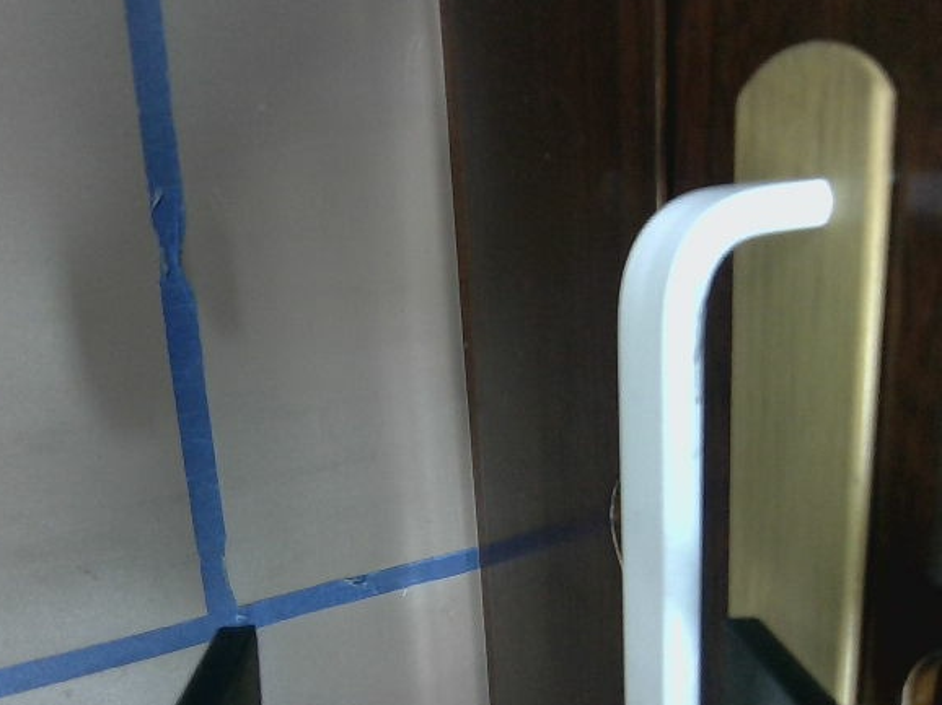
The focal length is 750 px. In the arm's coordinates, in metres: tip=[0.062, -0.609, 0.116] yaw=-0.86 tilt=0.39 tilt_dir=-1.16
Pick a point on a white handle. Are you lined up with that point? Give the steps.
White handle: at (667, 464)
Going straight down, the gripper lands at: (337, 460)
Gap right in the picture: about 0.016 m
Gap up in the picture: about 0.048 m
Picture right, in the arm's axes = (cos(yaw), sin(yaw)) = (cos(-0.86), sin(-0.86)) = (0.652, -0.758)
Picture up, in the arm's axes = (-sin(yaw), cos(yaw)) = (0.758, 0.652)
Move = gap right * picture right + gap up * picture up = 0.016 * (0.652, -0.758) + 0.048 * (0.758, 0.652) = (0.047, 0.019) m
Goal = tip + move = (0.062, -0.609) + (0.047, 0.019) = (0.109, -0.590) m
Length of the move = sqrt(0.047^2 + 0.019^2) = 0.051 m
Lined up (within 0.02 m)? 0.051 >= 0.02, so no
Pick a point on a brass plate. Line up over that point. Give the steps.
Brass plate: at (810, 383)
Going straight down, the gripper lands at: (337, 460)
Gap right in the picture: about 0.042 m
Gap up in the picture: about 0.060 m
Picture right, in the arm's axes = (cos(yaw), sin(yaw)) = (cos(-0.86), sin(-0.86)) = (0.652, -0.758)
Picture up, in the arm's axes = (-sin(yaw), cos(yaw)) = (0.758, 0.652)
Move = gap right * picture right + gap up * picture up = 0.042 * (0.652, -0.758) + 0.060 * (0.758, 0.652) = (0.073, 0.007) m
Goal = tip + move = (0.062, -0.609) + (0.073, 0.007) = (0.135, -0.602) m
Length of the move = sqrt(0.073^2 + 0.007^2) = 0.073 m
Lined up to begin with (within 0.02 m)? 0.073 >= 0.02, so no
